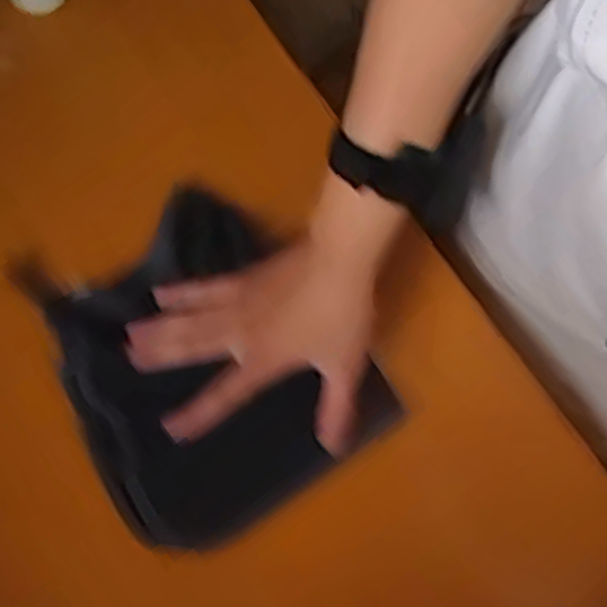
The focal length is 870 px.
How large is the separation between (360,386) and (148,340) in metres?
0.14

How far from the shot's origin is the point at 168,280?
23.31 inches

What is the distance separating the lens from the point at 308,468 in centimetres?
54.8

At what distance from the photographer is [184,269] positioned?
59.2 centimetres

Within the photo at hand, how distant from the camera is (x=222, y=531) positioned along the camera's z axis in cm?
54.6

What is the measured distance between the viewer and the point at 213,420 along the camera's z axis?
0.55m

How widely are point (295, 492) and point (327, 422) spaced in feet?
0.17

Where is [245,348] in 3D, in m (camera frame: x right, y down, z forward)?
(-0.037, 0.028, 0.554)

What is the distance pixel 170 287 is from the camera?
58.8 cm

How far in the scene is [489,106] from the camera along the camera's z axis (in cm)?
54.4

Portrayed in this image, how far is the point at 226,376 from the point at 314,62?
60.4cm

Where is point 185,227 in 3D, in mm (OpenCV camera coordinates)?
(-82, -53, 604)

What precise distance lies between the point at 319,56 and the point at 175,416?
630 mm

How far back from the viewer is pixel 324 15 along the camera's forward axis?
1035 millimetres

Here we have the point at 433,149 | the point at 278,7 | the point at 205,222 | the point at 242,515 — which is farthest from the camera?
the point at 278,7

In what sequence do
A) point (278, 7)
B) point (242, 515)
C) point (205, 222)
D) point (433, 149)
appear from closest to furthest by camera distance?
point (433, 149) → point (242, 515) → point (205, 222) → point (278, 7)

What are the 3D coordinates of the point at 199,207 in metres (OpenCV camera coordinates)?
(-0.073, -0.068, 0.609)

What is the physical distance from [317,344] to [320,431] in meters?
0.05

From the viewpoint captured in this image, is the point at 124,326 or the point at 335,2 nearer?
the point at 124,326

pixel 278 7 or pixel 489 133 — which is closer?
pixel 489 133

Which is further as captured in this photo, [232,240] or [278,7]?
[278,7]

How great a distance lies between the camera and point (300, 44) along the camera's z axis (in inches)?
41.05

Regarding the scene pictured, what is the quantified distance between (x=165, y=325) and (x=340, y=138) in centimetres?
17.4
